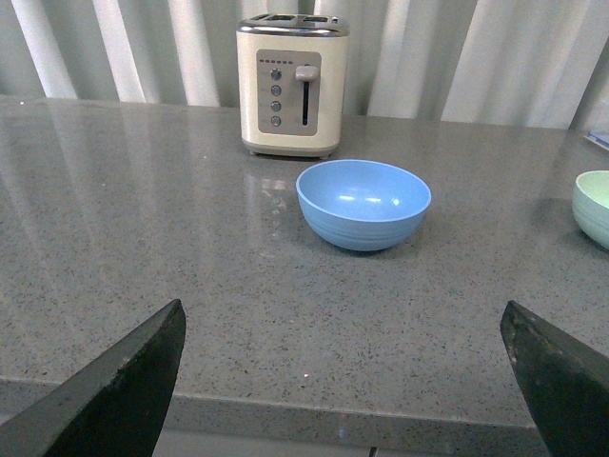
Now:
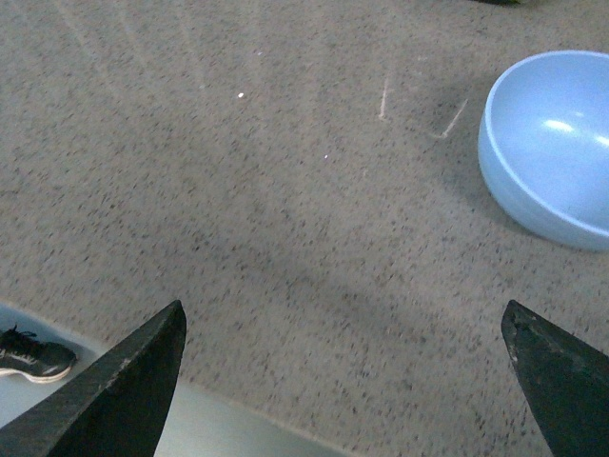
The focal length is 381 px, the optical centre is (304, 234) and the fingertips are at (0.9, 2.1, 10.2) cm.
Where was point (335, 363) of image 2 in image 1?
[227, 347]
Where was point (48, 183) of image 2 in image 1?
out of view
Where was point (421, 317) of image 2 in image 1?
[287, 309]
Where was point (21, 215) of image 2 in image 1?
out of view
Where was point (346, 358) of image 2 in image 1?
[235, 342]
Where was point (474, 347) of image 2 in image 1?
[327, 318]
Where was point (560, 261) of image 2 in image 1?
[373, 266]
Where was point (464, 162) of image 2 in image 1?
[302, 230]
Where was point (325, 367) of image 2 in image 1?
[220, 350]
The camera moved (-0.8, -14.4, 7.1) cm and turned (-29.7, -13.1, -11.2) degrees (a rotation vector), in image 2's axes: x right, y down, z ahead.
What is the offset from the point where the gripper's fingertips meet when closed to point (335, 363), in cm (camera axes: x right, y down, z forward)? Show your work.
In image 1: (227, 347)
Lens distortion: small
Corrected for the turn = (227, 347) rotated by (29.7, 13.1, 11.2) degrees = (316, 137)
Shift in y = 137 − 363 = -226 px
Pixels from centre = 137 − 234 = -97 px
Depth = (focal length × move down − pixels from centre × move ahead) / shift = (381 × (-14.4) − (-97) × 7.1) / (-226) = (-5486.4 − (-688.7)) / (-226) = -4797.7 / (-226) = 21.2 cm
Right of the camera = (x − centre x) × depth / focal length = (335 − 304) × 21.2 / 381 = 1.7 cm
Down from the camera = (y − centre y) × depth / focal length = (363 − 234) × 21.2 / 381 = 7.2 cm
From the fingertips = (right, down, depth) − fingertips = (1.7, 7.2, 21.2) − (0.9, 2.1, 10.2) = (0.8, 5.1, 11.0) cm
Between the fingers? no
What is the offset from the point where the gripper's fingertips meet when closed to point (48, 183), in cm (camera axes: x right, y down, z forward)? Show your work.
In image 1: out of view, so can't triangulate
Estimated depth ≈ 26.8 cm
Right of the camera ≈ -18.3 cm
Down from the camera ≈ -3.6 cm
From the fingertips = (right, down, depth) − fingertips = (-18.3, -3.6, 26.8) − (0.9, 2.1, 10.2) = (-19.2, -5.7, 16.6) cm
Between the fingers? no
